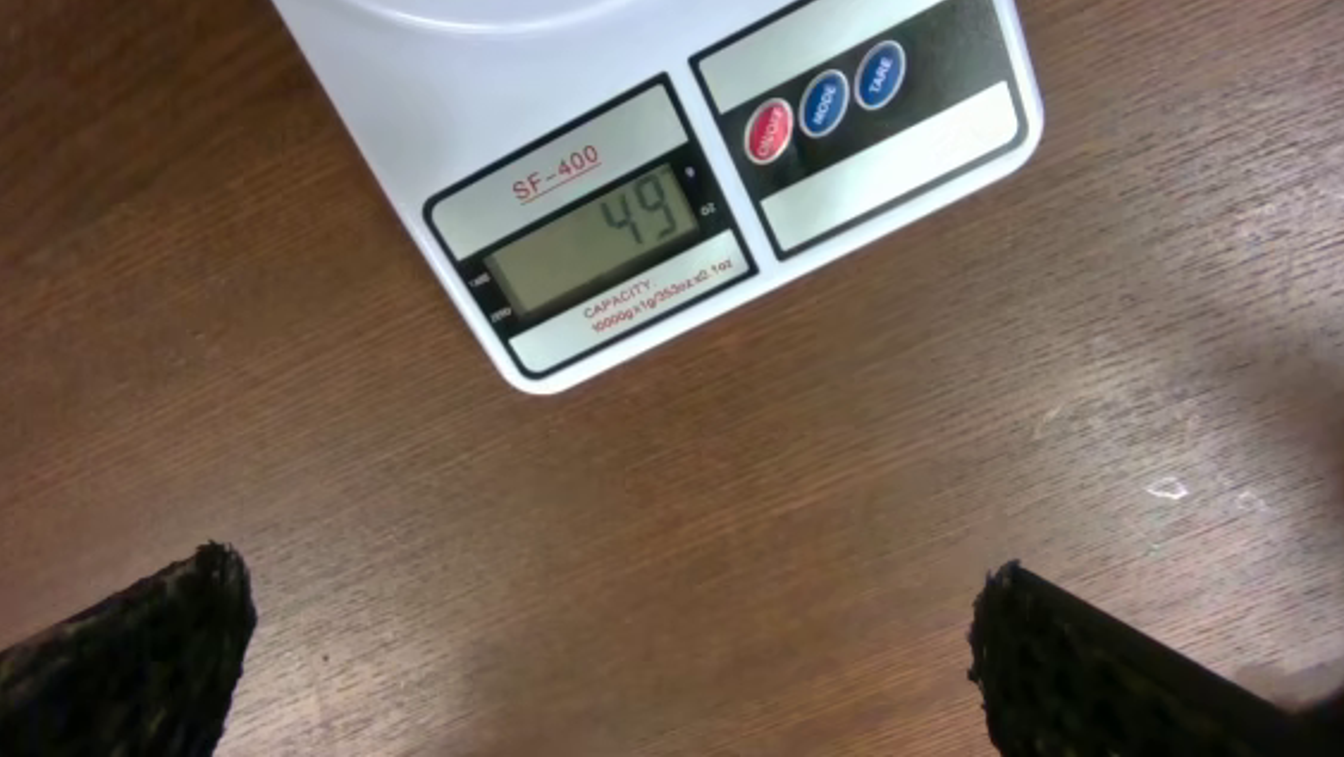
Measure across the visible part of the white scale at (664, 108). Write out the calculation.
Physical size ~ 16.5 cm
Opposite edges: (359, 145), (1034, 145)
Size in the image = 1034 - 359 = 675 px
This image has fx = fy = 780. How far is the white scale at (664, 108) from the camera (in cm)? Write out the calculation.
Depth = focal length * physical size / size in the image = 780 * 16.5 / 675 = 19.1 cm
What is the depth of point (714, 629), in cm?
24.8
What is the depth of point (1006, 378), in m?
0.22
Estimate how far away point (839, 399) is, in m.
0.23
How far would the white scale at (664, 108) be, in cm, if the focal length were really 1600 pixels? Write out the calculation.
Depth = focal length * physical size / size in the image = 1600 * 16.5 / 675 = 39.1 cm
